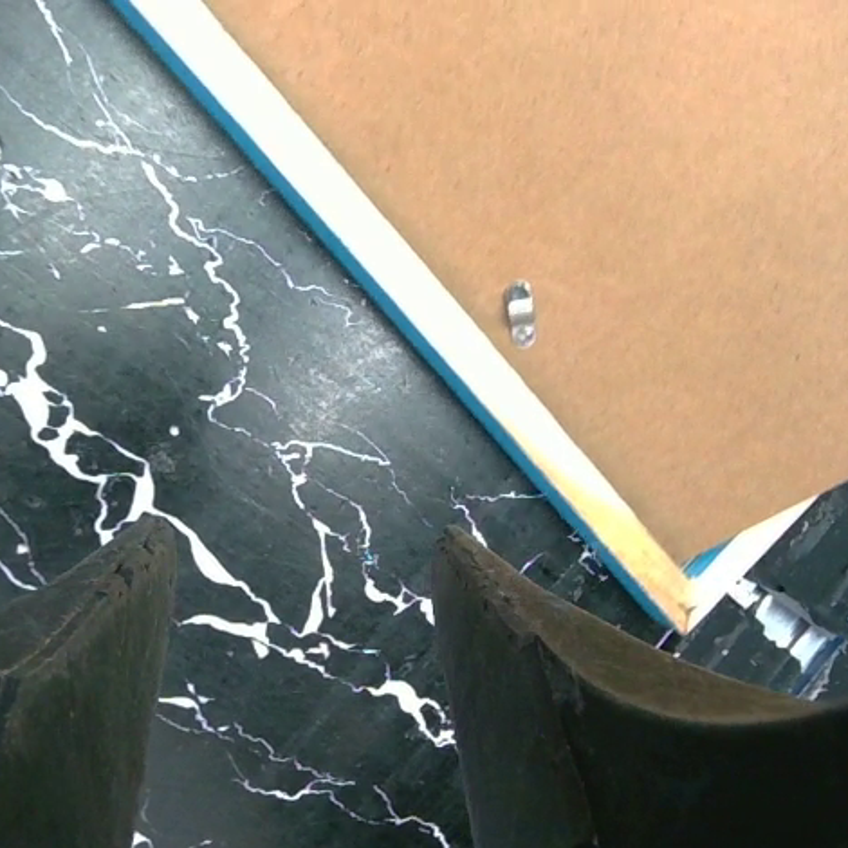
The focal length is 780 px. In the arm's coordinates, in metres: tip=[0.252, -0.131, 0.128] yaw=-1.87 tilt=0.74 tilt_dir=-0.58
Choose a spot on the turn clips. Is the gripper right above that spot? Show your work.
Turn clips: pixel (520, 311)
Spot straight below the gripper: (219, 437)
Gap right in the picture ≈ 0.098 m
Gap up in the picture ≈ 0.041 m
Picture right, in the arm's axes = (cos(yaw), sin(yaw)) = (cos(-1.87), sin(-1.87)) = (-0.295, -0.956)
Picture up, in the arm's axes = (-sin(yaw), cos(yaw)) = (0.956, -0.295)
Move = gap right * picture right + gap up * picture up = 0.098 * (-0.295, -0.956) + 0.041 * (0.956, -0.295) = (0.010, -0.106) m
Target = tip + move = (0.252, -0.131) + (0.010, -0.106) = (0.262, -0.237) m
Length of the move = sqrt(0.010^2 + (-0.106)^2) = 0.106 m
Lined up (within 0.02 m)? 0.106 >= 0.02, so no
